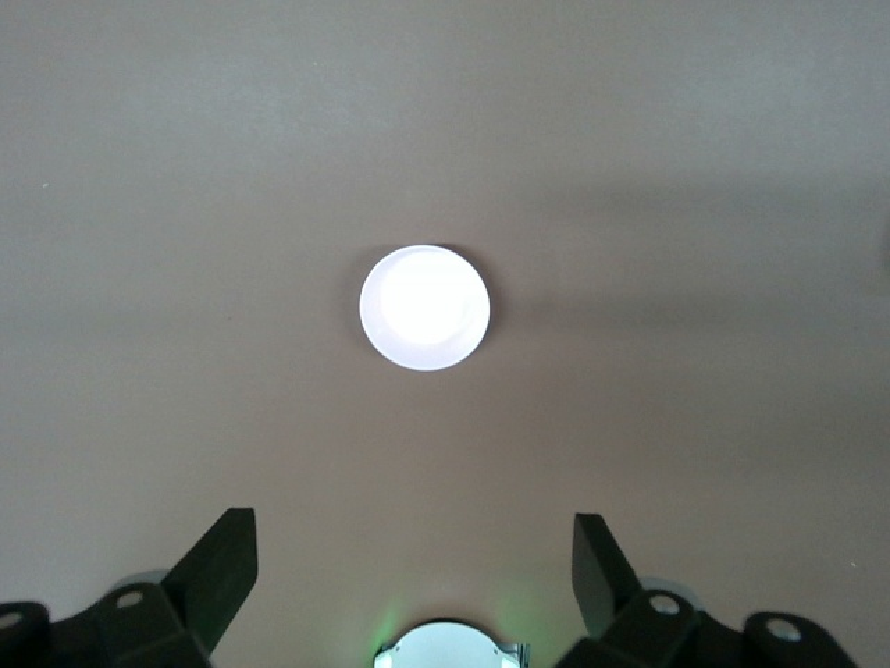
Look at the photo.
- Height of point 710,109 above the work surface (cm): 0.0
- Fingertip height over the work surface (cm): 38.4
